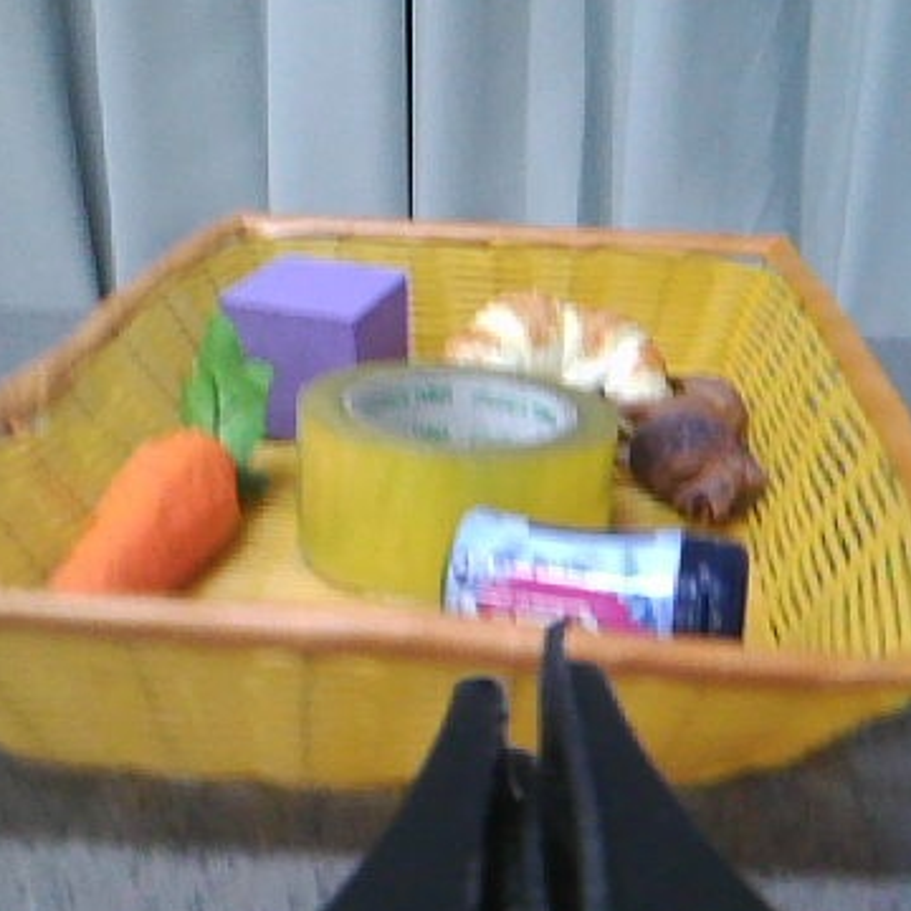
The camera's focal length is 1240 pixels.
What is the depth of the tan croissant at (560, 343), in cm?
52.7
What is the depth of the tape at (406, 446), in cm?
41.1
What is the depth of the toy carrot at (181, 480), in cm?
41.3
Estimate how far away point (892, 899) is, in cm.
28.2
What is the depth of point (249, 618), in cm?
26.5
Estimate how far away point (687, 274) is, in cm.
61.1
